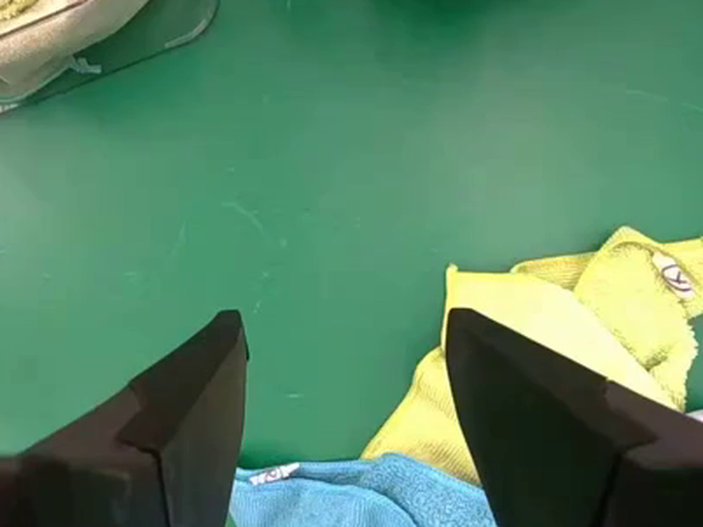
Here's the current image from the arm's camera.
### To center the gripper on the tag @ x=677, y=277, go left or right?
right

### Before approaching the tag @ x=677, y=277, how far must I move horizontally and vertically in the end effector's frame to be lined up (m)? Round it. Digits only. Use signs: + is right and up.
(0.19, -0.06)

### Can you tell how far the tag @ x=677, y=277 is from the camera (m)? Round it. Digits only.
0.28

